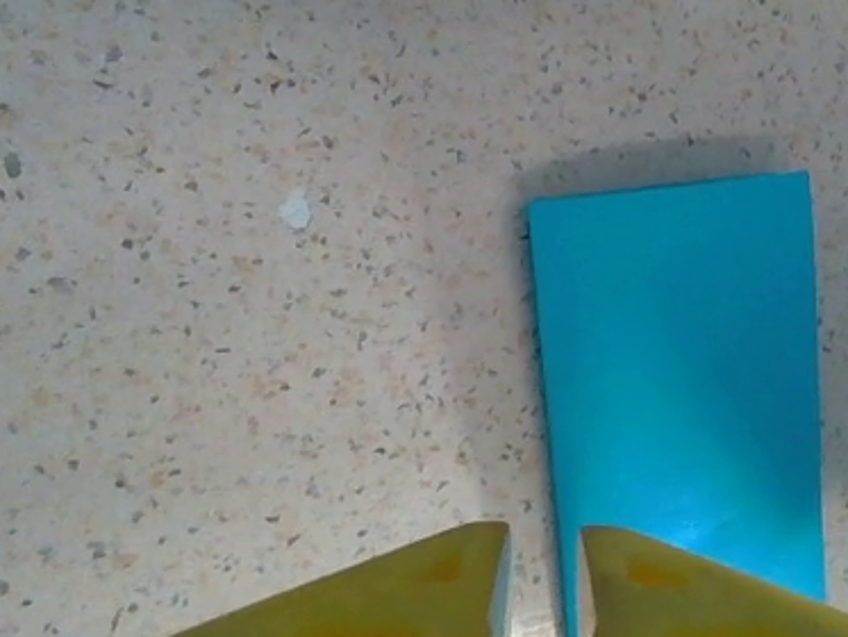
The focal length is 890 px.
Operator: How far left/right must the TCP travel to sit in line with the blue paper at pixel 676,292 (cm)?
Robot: right: 3.9
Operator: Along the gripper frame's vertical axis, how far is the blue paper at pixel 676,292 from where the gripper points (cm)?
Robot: down: 6.1
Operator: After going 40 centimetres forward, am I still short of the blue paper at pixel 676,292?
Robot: No.
